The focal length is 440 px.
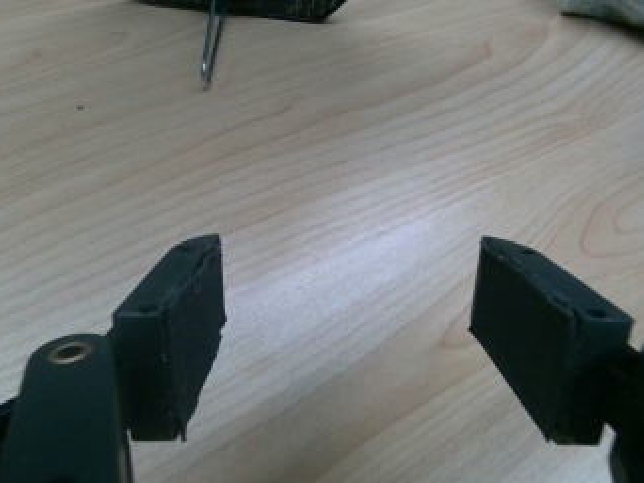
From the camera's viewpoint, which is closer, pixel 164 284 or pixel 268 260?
pixel 164 284

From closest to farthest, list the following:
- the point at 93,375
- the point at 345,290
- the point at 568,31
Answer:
the point at 93,375 < the point at 345,290 < the point at 568,31

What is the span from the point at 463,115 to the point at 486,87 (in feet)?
0.10

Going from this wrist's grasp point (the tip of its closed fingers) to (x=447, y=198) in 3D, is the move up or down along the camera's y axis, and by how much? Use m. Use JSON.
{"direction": "up", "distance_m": 0.026}

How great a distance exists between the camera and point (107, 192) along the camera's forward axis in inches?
6.58

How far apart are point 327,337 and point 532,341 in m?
0.08

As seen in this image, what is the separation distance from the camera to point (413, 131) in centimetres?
20.6

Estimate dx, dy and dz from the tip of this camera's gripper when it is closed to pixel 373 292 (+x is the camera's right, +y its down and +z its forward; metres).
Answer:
(0.012, 0.010, 0.040)

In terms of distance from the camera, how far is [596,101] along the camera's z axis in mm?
235

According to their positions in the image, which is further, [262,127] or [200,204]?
[262,127]

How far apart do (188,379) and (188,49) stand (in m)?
0.20

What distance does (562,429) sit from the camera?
0.07 m

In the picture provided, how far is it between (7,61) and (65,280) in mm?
137

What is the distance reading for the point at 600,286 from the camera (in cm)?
16.5

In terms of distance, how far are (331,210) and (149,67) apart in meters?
0.12

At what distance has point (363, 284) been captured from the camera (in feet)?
0.51

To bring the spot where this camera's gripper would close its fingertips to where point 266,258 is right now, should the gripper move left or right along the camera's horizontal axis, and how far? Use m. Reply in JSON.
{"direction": "left", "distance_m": 0.026}

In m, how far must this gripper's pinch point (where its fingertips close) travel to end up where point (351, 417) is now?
0.05

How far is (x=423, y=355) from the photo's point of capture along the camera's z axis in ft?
0.47

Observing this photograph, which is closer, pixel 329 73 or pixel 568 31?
pixel 329 73

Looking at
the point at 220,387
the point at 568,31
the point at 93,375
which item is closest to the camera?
the point at 93,375

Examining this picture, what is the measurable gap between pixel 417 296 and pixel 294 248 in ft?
0.15

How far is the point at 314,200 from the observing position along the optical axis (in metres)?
0.18

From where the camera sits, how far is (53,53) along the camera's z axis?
0.701 feet

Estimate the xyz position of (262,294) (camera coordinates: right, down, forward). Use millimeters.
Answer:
(-20, 18, 149)

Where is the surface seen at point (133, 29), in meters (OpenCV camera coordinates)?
(-0.102, -0.115, 0.233)

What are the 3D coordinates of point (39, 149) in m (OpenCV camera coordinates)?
(-0.117, -0.038, 0.176)
